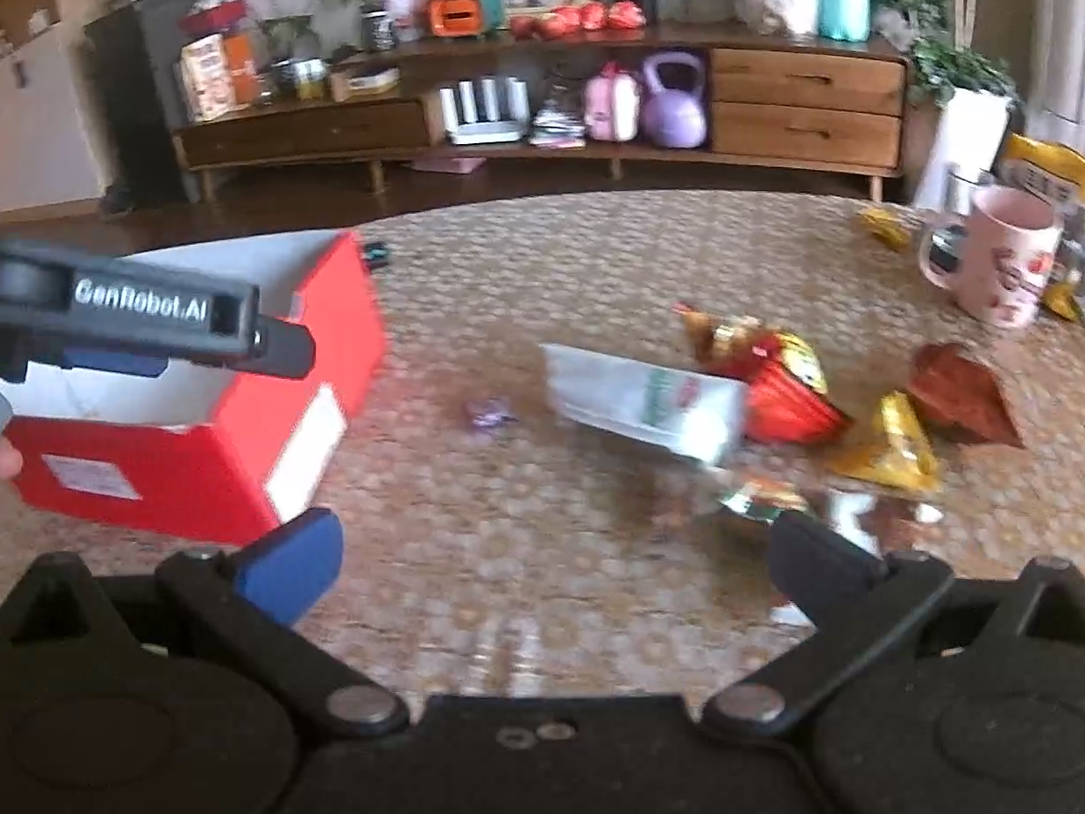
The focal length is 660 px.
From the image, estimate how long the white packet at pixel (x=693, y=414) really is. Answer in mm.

112

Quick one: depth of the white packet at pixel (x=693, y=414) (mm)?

343

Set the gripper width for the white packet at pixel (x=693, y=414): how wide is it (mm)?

42

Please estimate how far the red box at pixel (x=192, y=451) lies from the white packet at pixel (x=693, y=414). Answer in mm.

265

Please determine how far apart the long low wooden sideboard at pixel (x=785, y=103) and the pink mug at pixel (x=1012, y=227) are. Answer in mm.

1281

